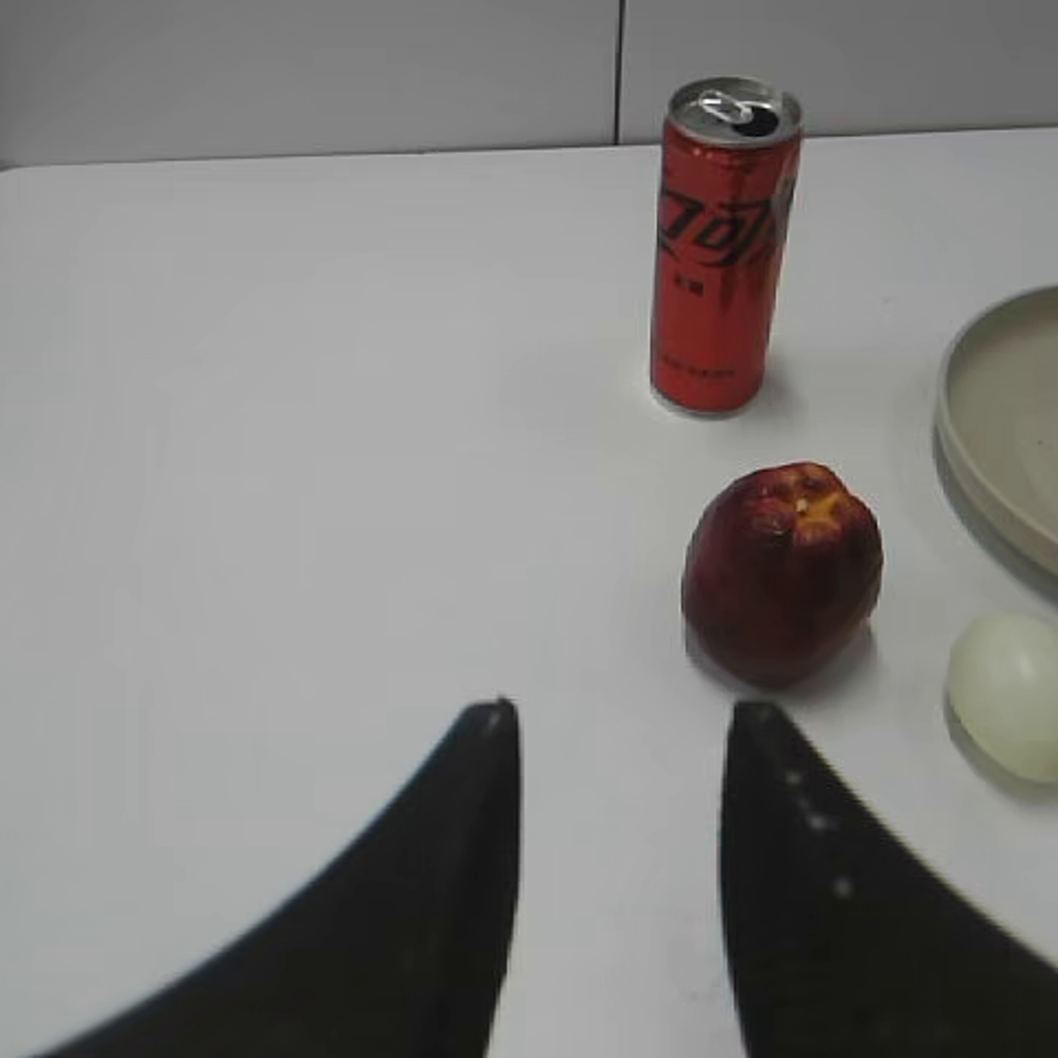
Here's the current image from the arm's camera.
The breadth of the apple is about 7 centimeters.
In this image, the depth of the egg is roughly 34 centimeters.
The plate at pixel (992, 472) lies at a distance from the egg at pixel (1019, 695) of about 13 centimeters.
